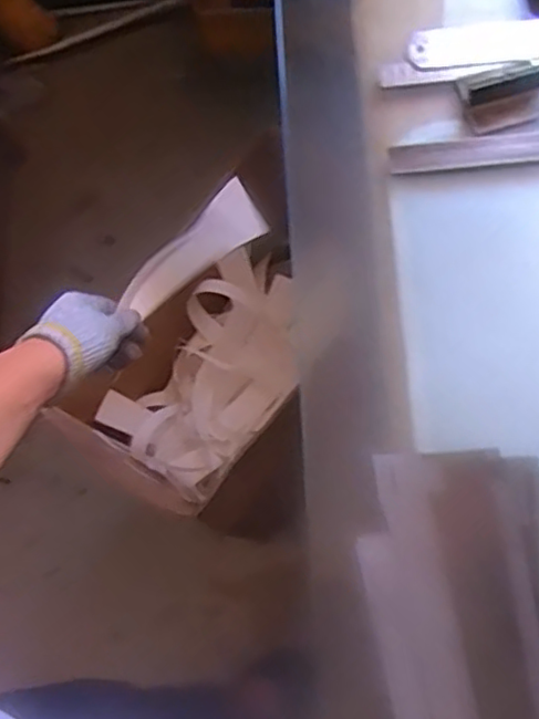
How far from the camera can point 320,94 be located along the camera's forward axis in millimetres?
1336

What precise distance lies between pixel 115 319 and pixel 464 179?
0.335m

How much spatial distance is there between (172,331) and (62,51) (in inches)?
39.62

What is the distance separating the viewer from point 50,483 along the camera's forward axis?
53.81 inches

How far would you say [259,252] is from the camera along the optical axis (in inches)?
43.85

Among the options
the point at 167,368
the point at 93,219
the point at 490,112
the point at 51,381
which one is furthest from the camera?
the point at 93,219

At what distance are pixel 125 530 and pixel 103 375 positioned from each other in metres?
0.480

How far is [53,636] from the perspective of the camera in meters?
1.333

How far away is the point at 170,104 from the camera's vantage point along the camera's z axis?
166.6 centimetres

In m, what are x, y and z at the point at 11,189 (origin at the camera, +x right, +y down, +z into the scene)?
(-0.548, -0.360, 1.573)

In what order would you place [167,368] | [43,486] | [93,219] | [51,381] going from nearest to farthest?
[51,381]
[167,368]
[43,486]
[93,219]

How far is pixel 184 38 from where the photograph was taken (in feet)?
5.559

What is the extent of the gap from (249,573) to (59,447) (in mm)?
444

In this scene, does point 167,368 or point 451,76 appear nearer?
point 451,76

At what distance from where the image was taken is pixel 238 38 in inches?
63.38

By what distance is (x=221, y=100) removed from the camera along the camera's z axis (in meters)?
1.634

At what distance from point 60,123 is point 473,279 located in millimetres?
1351

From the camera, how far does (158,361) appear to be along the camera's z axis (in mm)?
1071

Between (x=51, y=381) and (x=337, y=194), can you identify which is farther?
(x=337, y=194)

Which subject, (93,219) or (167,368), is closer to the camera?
(167,368)

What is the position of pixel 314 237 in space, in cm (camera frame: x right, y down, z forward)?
(10.2, -25.5, 144.6)

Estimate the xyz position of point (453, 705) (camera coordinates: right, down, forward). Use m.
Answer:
(0.130, 0.245, 0.444)

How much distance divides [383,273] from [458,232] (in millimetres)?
73
